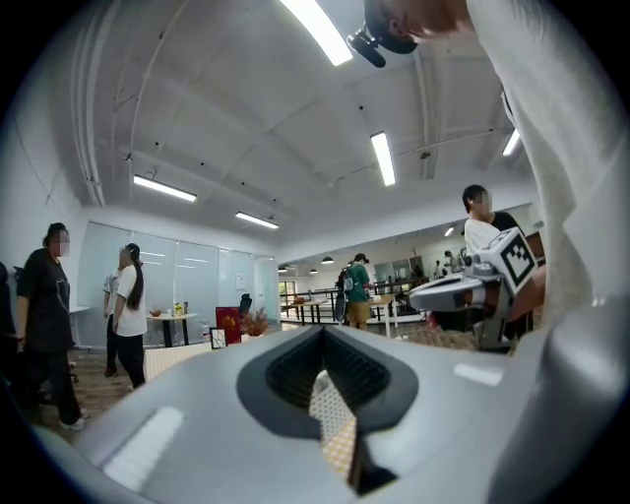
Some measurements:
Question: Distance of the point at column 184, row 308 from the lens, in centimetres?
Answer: It's roughly 234.1 centimetres from the lens.

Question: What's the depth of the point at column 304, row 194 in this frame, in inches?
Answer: Roughly 164.8 inches.

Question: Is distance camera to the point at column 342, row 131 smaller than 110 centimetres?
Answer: No

